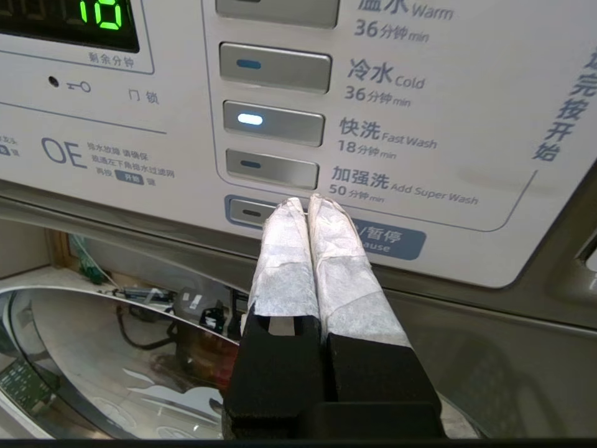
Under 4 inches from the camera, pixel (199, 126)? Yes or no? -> No.
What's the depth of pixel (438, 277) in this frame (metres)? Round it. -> 0.14 metres.
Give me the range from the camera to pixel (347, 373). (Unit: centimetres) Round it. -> 8 centimetres.
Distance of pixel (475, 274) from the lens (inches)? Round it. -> 5 inches.
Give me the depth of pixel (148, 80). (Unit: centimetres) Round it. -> 12 centimetres.
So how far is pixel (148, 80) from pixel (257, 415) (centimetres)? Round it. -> 10 centimetres.
